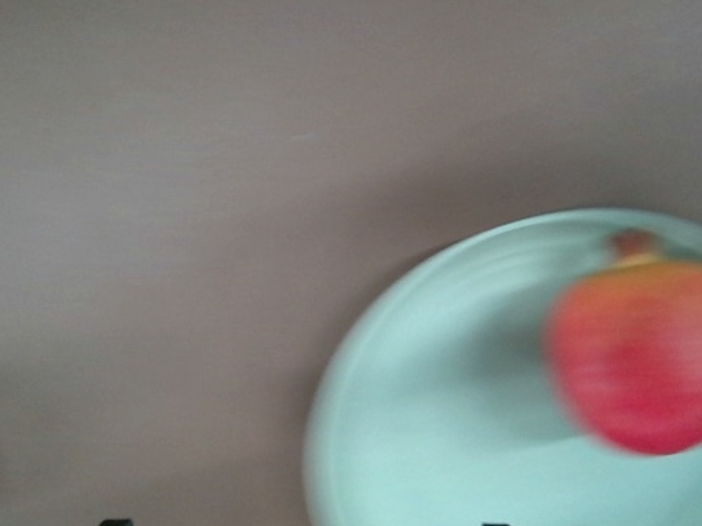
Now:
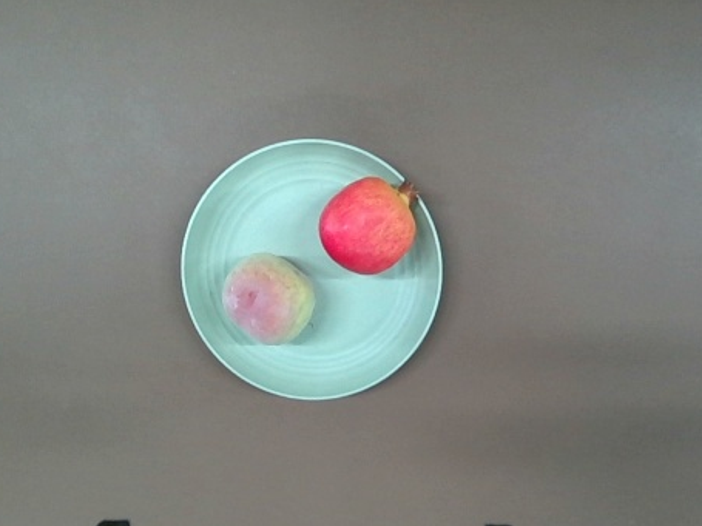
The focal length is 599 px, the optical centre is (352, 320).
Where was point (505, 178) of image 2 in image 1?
out of view
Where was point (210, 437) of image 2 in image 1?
out of view
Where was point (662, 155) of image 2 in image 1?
out of view
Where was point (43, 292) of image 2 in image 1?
out of view
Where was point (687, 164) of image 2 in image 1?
out of view
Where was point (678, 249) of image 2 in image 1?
out of view
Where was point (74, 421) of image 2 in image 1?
out of view
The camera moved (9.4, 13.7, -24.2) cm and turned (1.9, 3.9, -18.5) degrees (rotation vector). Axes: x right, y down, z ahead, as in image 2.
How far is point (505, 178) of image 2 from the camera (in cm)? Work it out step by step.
Match in image 1: out of view, so can't triangulate
Depth by eye ~ 51.9 cm
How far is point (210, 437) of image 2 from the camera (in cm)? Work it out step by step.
Match in image 1: out of view, so can't triangulate
Depth by eye ~ 57.0 cm
